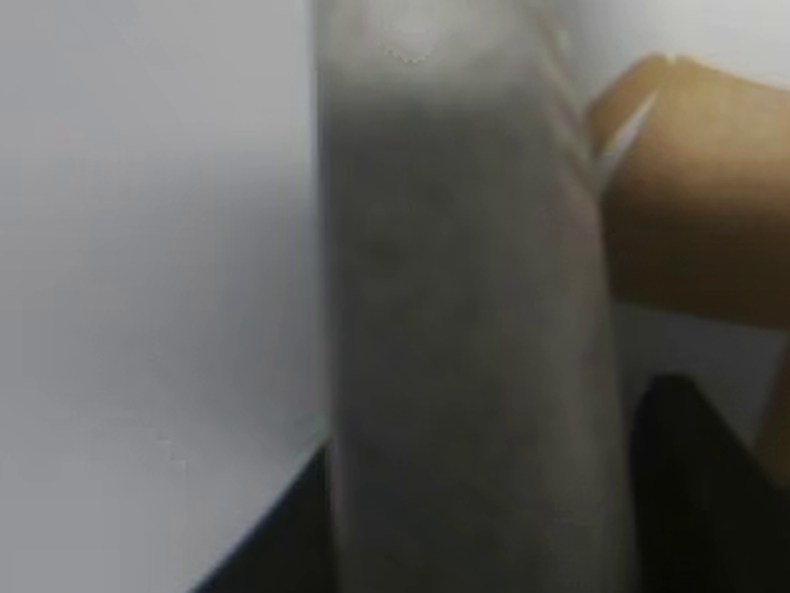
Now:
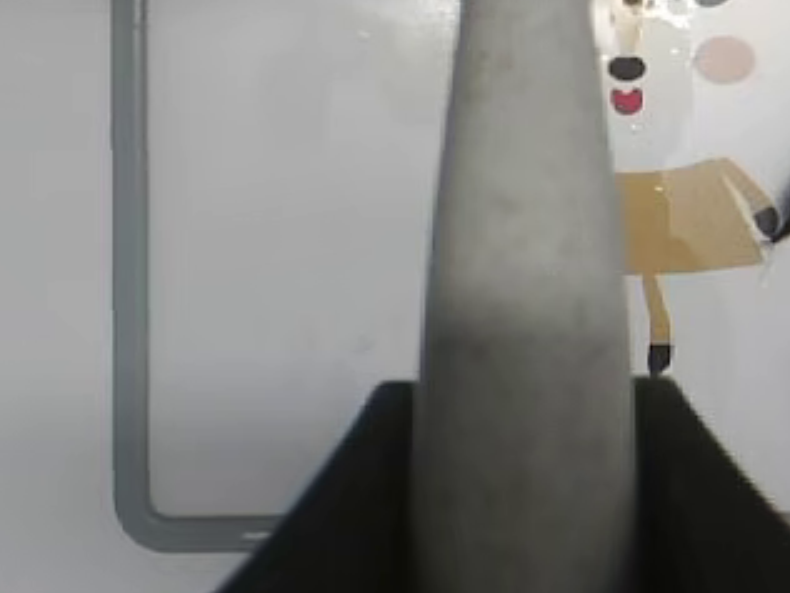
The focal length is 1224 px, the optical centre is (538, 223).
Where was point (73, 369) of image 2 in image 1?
out of view
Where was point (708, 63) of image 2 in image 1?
out of view
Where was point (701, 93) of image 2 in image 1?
out of view
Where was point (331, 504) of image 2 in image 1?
on the gripper
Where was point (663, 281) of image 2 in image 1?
out of view
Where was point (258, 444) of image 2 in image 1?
out of view
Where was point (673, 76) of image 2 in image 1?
out of view
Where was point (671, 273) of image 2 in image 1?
out of view
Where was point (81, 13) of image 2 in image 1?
out of view
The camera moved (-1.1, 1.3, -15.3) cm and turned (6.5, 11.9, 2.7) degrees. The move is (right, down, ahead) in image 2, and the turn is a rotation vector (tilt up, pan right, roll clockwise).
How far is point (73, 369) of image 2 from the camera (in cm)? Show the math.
In image 1: out of view, so can't triangulate
Estimated depth ≈ 28.0 cm
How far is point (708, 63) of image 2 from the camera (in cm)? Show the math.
In image 1: out of view, so can't triangulate
Estimated depth ≈ 27.2 cm
